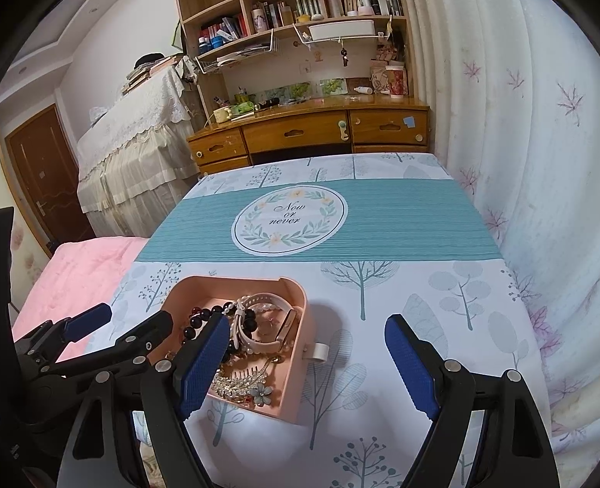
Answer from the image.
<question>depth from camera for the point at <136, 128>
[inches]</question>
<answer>~43.9 in</answer>
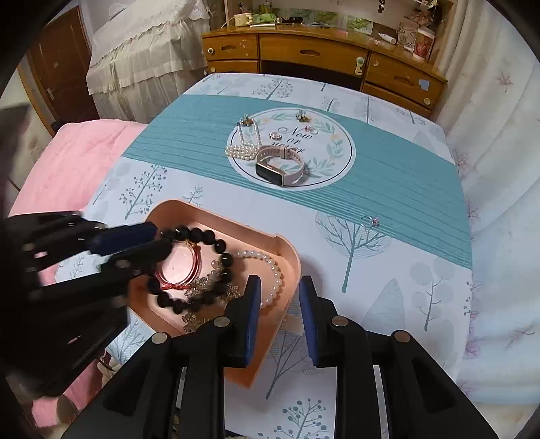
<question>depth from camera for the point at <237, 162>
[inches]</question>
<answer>~11.5 in</answer>
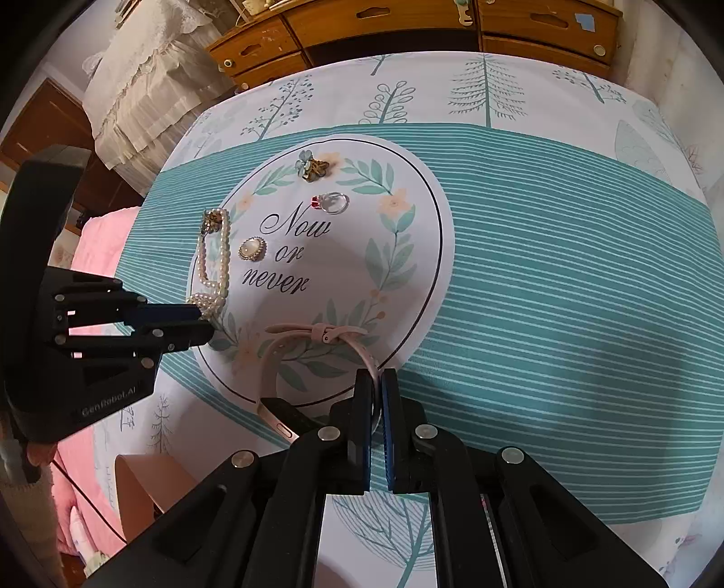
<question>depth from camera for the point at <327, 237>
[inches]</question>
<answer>~6.4 in</answer>
